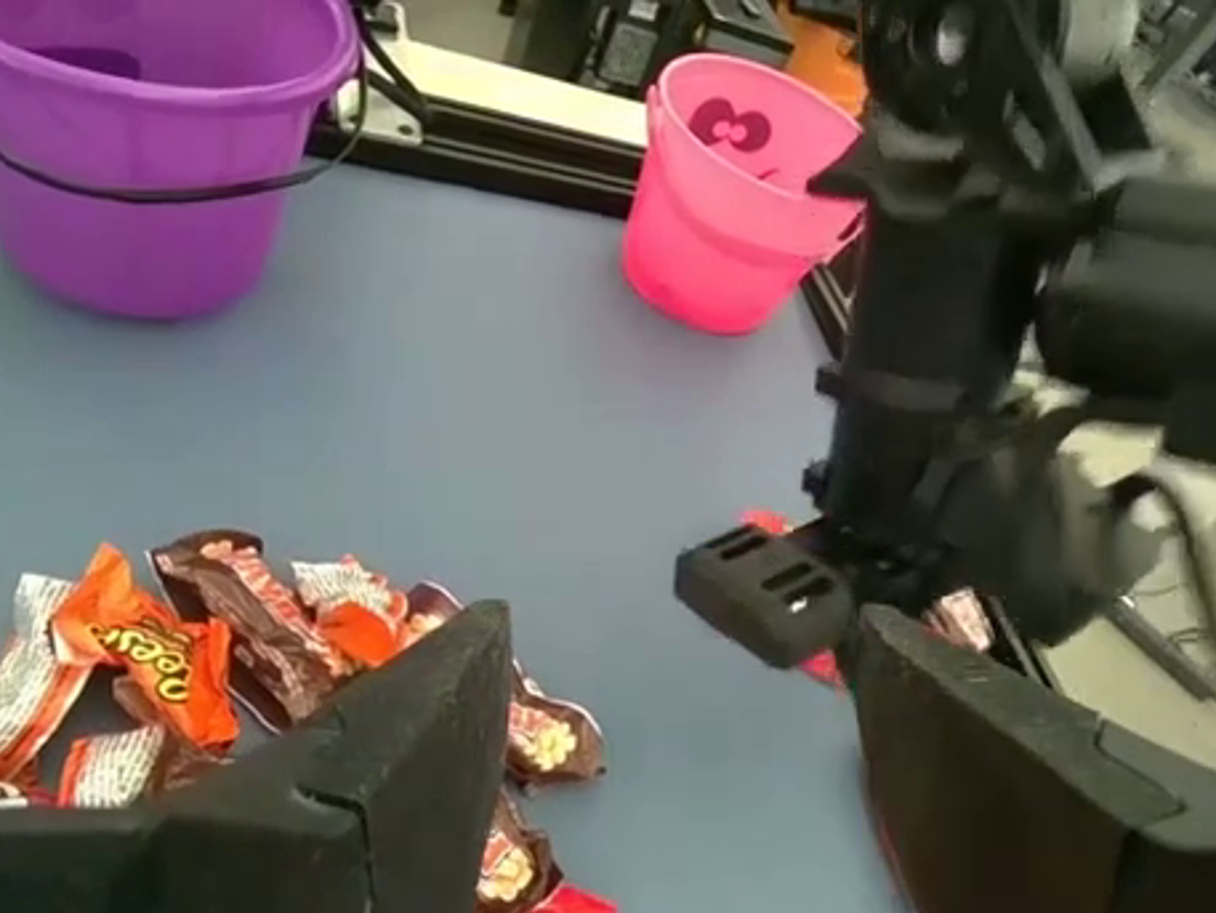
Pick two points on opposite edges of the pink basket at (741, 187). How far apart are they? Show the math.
True span ≈ 17.2 cm
Opposite edges: (724, 333), (767, 68)
Span in the image = √((767 − 724)² + (333 − 68)²) = 268 px
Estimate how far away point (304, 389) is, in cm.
39.9
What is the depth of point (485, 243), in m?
0.526
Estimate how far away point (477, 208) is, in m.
0.545
